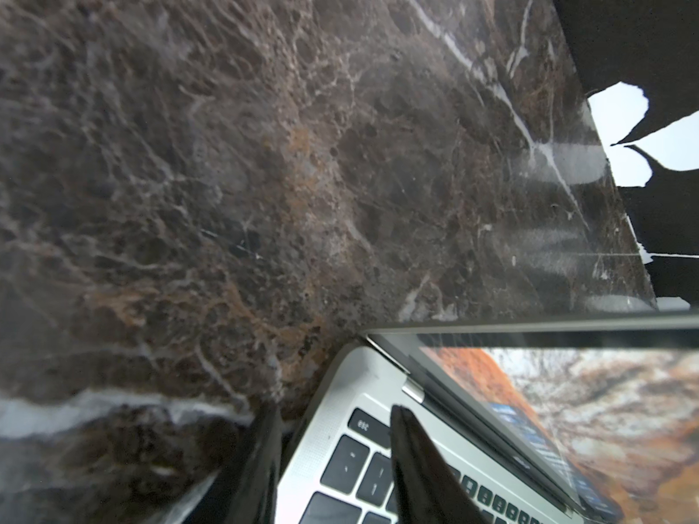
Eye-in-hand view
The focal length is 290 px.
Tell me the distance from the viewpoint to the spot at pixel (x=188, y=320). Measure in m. About 0.08 metres.
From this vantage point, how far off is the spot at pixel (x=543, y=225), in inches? About 9 inches.
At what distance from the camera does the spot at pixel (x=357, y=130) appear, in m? About 0.11 metres.
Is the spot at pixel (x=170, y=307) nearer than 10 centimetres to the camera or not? Yes.
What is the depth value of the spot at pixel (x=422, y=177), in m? About 0.14 metres.
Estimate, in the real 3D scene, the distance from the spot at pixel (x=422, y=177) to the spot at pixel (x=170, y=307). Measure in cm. About 11 centimetres.
